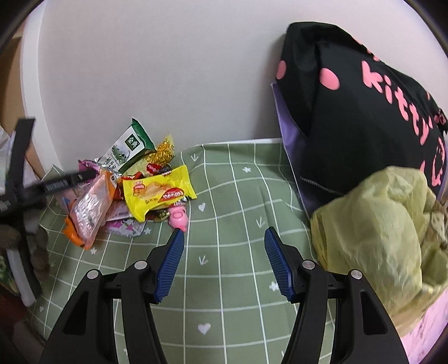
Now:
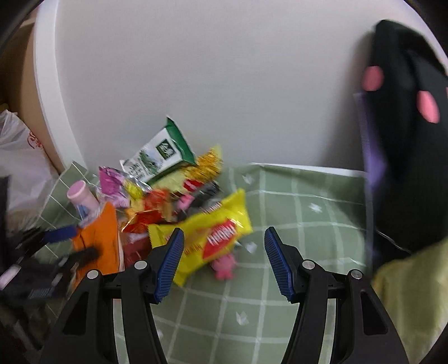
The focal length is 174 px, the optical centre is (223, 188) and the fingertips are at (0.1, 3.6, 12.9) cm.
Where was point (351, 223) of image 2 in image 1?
[276, 176]
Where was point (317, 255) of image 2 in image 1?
[253, 202]
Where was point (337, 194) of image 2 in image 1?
[264, 158]
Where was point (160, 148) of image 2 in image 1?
[128, 142]
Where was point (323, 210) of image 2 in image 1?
[254, 170]
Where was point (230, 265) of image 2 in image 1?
[186, 222]
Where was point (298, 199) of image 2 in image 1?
[234, 166]
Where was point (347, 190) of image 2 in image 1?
[270, 153]
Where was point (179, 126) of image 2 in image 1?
[141, 123]
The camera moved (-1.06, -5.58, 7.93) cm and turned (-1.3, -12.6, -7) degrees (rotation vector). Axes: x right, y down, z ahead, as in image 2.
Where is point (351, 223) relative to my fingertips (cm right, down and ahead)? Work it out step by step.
In image 1: (276, 176)
Lens distortion: too large to triangulate
Estimated depth ≈ 19.8 cm
Right of the camera ≈ 18.6 cm
Down from the camera ≈ 5.1 cm
From the fingertips = (right, down, depth) - fingertips = (18.6, 5.1, 19.8) - (0.1, 3.6, 12.9) = (18.5, 1.5, 6.9) cm
If I closed now, would that point be between the fingertips? no
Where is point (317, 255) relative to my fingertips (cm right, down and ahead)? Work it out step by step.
In image 1: (253, 202)
Lens distortion: too large to triangulate
Estimated depth ≈ 17.3 cm
Right of the camera ≈ 11.1 cm
Down from the camera ≈ 8.0 cm
From the fingertips = (right, down, depth) - fingertips = (11.1, 8.0, 17.3) - (0.1, 3.6, 12.9) = (11.0, 4.4, 4.4) cm
If I closed now, would that point be between the fingertips? no
